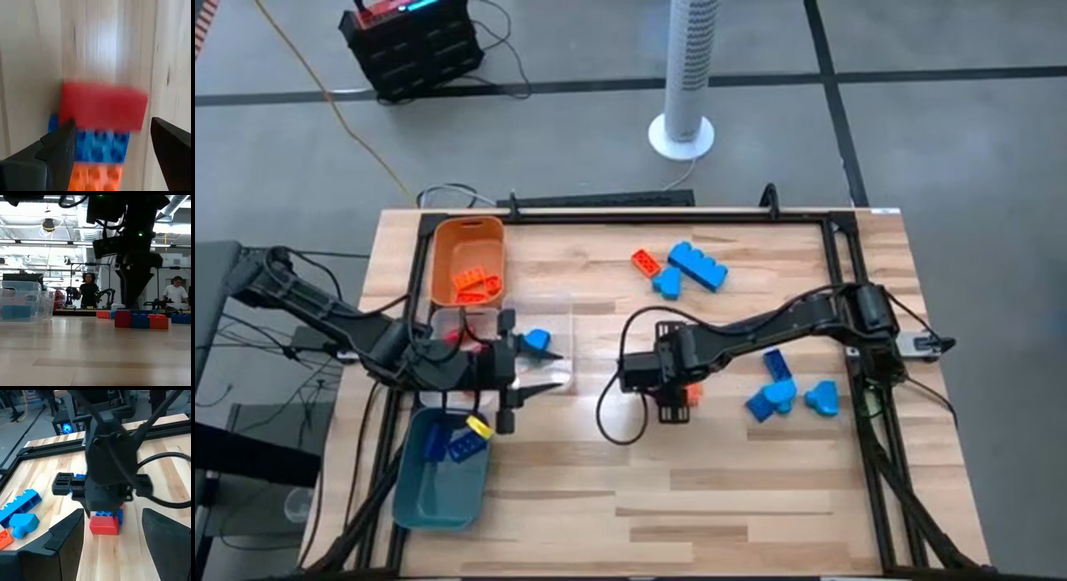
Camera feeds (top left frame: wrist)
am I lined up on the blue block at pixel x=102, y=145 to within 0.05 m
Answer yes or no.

yes

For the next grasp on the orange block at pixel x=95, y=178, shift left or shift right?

left

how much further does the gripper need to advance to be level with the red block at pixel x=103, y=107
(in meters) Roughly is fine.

0.01 m

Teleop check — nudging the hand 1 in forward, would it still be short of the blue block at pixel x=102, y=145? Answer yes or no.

no

